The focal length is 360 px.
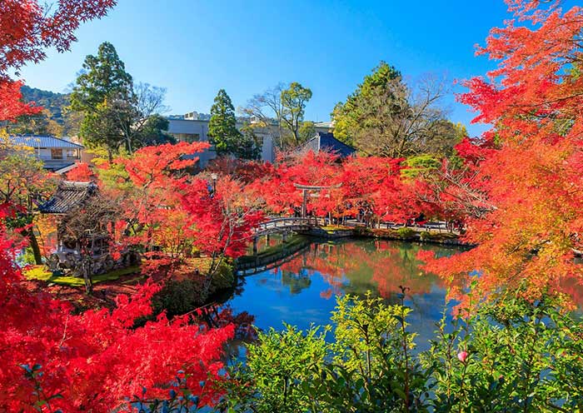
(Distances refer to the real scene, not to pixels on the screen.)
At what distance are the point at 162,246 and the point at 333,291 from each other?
20.7 feet

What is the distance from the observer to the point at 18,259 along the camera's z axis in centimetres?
1164

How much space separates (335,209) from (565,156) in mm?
17539

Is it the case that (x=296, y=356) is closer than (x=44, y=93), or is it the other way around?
(x=296, y=356)

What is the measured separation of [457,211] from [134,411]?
1847 cm

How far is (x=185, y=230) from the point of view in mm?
11750

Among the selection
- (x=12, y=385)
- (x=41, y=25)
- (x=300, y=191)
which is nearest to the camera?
(x=12, y=385)

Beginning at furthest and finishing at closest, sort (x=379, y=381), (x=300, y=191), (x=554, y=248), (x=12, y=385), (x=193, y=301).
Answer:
(x=300, y=191), (x=193, y=301), (x=554, y=248), (x=12, y=385), (x=379, y=381)

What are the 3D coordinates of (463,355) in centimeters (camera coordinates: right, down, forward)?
(88, 76, 184)

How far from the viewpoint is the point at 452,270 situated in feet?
23.5

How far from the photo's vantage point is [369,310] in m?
3.29

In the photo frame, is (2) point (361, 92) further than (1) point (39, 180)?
Yes

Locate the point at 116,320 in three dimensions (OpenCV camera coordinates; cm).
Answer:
(-268, 175, 549)

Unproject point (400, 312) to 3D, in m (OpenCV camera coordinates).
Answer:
(1.26, 1.23, 4.17)

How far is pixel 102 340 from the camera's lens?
4.68 meters

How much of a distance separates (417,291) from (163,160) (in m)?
12.8

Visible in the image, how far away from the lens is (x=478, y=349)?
9.55 ft

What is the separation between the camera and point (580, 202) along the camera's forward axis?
488 cm

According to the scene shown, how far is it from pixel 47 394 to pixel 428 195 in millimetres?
19138

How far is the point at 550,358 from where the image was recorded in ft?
8.74

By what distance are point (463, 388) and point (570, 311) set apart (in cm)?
247

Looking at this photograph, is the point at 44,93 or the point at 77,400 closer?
the point at 77,400

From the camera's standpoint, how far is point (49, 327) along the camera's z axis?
12.9ft
